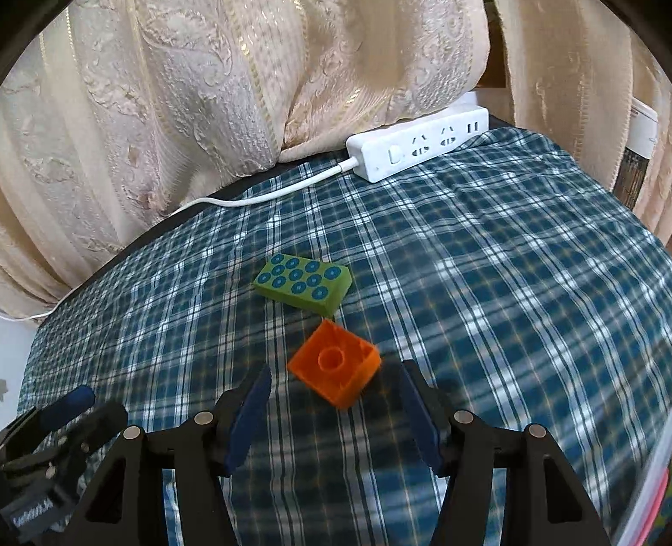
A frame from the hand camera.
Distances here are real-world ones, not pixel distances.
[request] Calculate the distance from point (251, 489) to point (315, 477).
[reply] 4 cm
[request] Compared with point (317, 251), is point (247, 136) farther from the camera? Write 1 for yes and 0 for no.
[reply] 1
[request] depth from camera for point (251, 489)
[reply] 10 cm
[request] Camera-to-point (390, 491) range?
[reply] 9 cm
